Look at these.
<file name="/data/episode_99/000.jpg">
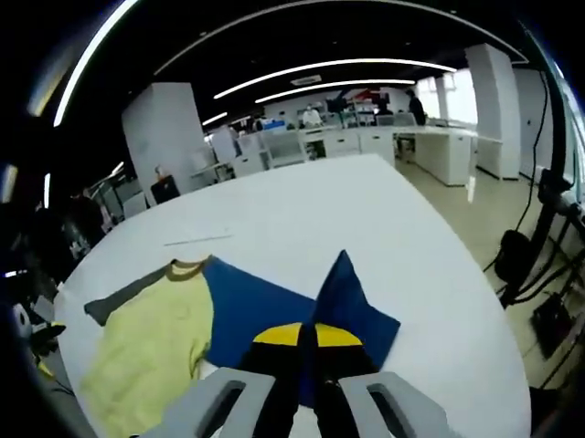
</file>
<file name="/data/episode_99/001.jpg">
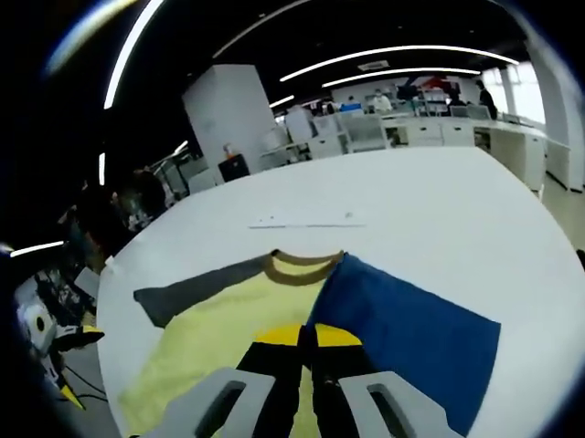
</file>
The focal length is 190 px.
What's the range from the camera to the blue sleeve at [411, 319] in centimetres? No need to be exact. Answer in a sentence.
It's about 16 cm away.
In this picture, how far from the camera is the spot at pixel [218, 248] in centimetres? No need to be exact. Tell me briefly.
Close to 45 cm.
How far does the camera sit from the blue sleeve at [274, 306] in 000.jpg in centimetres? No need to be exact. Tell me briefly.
24 cm, roughly.
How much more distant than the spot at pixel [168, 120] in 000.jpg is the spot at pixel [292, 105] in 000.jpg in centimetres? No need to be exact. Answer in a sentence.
The gap is 319 cm.
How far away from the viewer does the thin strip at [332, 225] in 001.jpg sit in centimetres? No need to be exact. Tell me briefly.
Depth: 37 cm.
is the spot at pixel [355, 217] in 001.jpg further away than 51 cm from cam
no
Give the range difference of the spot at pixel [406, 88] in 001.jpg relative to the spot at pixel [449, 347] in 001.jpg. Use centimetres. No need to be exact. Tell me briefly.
366 cm behind.
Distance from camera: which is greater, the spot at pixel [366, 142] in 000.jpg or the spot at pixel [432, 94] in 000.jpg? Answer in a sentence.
The spot at pixel [432, 94] in 000.jpg is the more distant one.
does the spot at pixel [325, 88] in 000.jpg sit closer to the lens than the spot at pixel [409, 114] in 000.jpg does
no
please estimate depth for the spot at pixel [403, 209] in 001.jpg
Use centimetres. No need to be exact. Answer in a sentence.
The depth is 34 cm.
